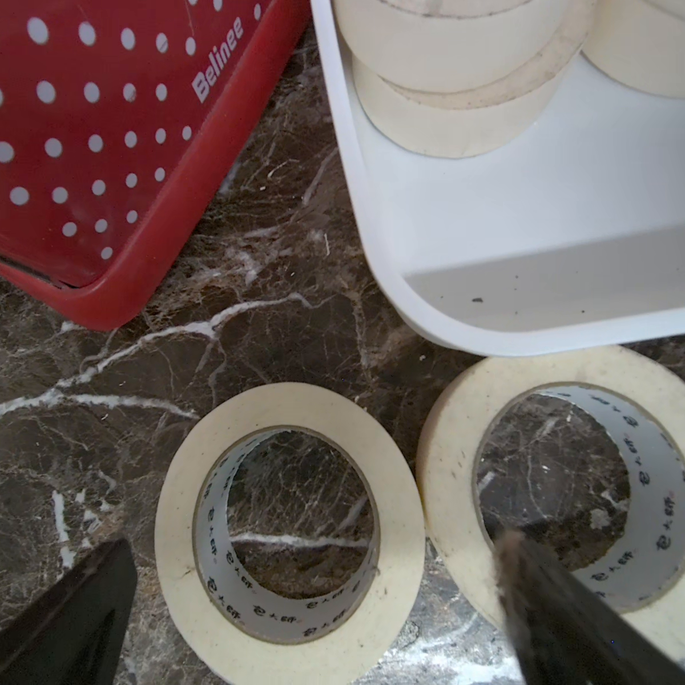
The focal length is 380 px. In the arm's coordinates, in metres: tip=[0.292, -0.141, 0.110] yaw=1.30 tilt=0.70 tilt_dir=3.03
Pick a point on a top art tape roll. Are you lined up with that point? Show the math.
Top art tape roll: pixel (261, 636)
Going straight down, the gripper lands at: (342, 495)
Gap right in the image: about -0.032 m
Gap up in the image: about -0.046 m
Image right, in the arm's axes = (cos(yaw), sin(yaw)) = (cos(1.30), sin(1.30)) = (0.267, 0.964)
Image up, in the arm's axes = (-sin(yaw), cos(yaw)) = (-0.964, 0.267)
Move = gap right * image right + gap up * image up = -0.032 * (0.267, 0.964) + (-0.046) * (-0.964, 0.267) = (0.036, -0.043) m
Goal = tip + move = (0.292, -0.141) + (0.036, -0.043) = (0.328, -0.184) m
Distance to move = sqrt(0.036^2 + (-0.043)^2) = 0.056 m
Lined up (within 0.02 m)? 0.056 >= 0.02, so no
